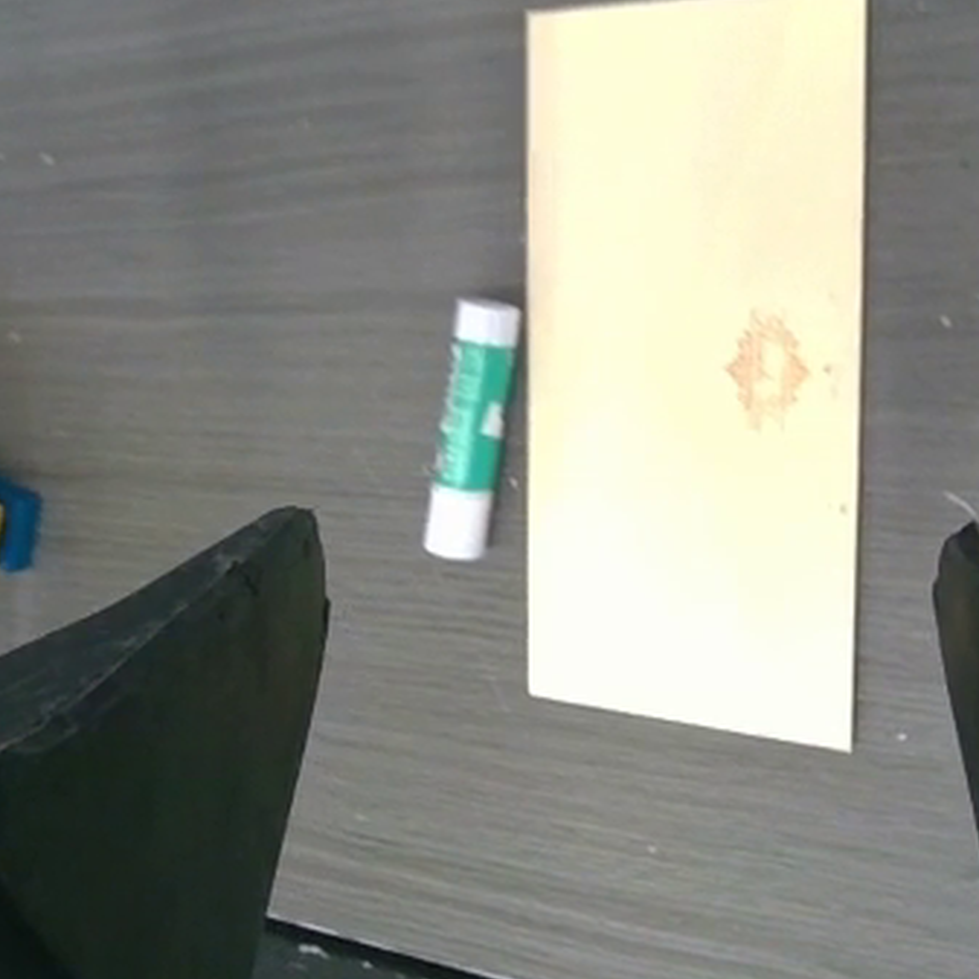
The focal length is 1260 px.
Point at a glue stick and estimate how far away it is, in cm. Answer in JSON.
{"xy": [483, 318], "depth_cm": 39.1}
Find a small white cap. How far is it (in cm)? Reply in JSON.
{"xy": [457, 506], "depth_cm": 40.0}
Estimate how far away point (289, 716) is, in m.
0.133
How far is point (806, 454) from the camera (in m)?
0.365
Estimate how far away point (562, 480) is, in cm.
40.1
